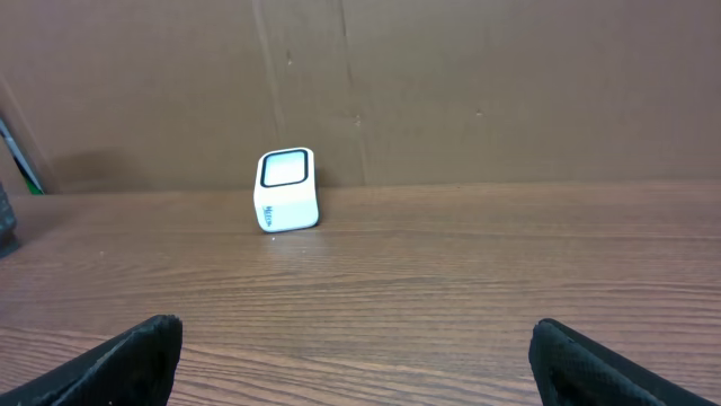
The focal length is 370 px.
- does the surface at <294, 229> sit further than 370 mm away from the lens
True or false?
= True
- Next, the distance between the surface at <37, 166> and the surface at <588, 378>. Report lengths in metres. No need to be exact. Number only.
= 1.13
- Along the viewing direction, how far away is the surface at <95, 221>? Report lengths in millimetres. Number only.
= 668
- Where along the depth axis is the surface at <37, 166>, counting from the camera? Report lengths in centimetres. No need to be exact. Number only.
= 86
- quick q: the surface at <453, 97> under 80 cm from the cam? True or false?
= True
